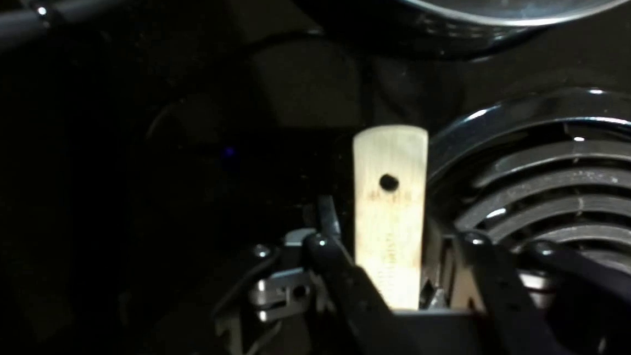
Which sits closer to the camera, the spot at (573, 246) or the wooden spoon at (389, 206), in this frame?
The wooden spoon at (389, 206)
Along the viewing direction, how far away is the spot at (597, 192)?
Approx. 177 mm
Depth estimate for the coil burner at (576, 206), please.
Approx. 174 mm
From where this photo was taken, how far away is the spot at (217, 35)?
Approx. 169 mm
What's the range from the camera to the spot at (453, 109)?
Approx. 180 mm
